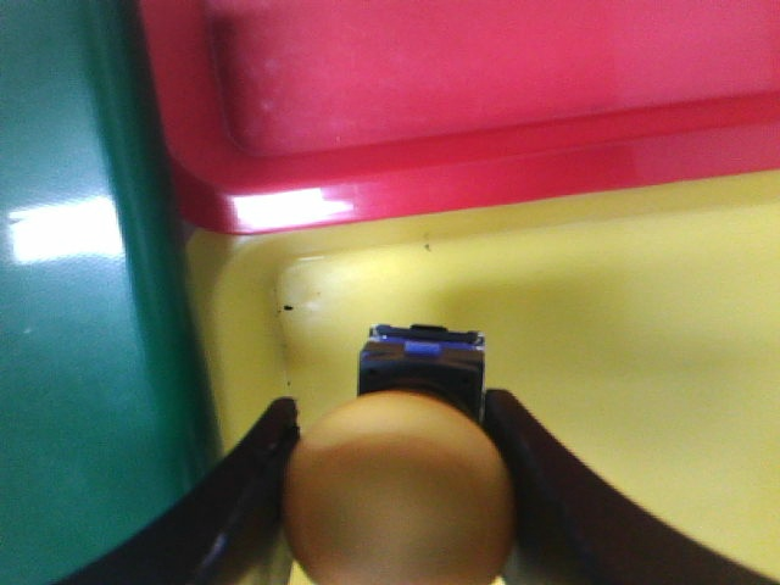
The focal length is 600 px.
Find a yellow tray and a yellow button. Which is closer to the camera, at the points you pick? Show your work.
Yellow tray: pixel (634, 367), depth ~ 20.5 cm
Yellow button: pixel (401, 489), depth ~ 8.5 cm
Depths: 8.5 < 20.5
Closer to the camera: yellow button
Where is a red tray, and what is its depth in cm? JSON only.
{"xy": [488, 99], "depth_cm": 19.2}
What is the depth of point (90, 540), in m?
0.14
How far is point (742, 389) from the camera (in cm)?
20.5
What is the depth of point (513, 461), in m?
0.09
